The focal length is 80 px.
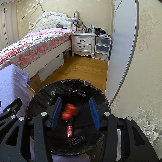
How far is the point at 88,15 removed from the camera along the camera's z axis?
1379mm

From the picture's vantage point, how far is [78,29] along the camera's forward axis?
155.7 cm

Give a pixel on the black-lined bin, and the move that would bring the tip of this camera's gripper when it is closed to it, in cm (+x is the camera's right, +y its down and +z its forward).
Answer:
(45, 90), offset (-12.8, 0.4, 14.4)

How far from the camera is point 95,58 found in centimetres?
169.8

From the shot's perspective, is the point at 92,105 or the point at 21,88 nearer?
the point at 92,105

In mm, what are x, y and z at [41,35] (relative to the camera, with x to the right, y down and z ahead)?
(-751, -879, 1149)

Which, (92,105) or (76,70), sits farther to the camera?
(76,70)

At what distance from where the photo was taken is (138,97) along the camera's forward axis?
0.150m

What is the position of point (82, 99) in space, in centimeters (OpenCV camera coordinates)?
(0.4, 7.7, 31.7)

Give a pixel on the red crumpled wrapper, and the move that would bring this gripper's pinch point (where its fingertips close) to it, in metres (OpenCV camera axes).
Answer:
(69, 110), offset (-0.038, 0.087, 0.165)

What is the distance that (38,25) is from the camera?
1.719 meters

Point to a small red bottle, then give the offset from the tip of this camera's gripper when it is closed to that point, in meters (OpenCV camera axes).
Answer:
(69, 129), offset (-0.033, 0.152, 0.123)

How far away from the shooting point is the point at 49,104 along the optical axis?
26.1 cm

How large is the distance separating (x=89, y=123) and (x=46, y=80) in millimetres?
1063

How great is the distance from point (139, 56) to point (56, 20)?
88.56 inches

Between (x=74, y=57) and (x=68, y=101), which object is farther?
(x=74, y=57)

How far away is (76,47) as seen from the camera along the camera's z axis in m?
1.608

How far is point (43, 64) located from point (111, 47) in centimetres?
136.1

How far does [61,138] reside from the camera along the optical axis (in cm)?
21.8

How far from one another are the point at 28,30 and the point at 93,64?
2840 millimetres
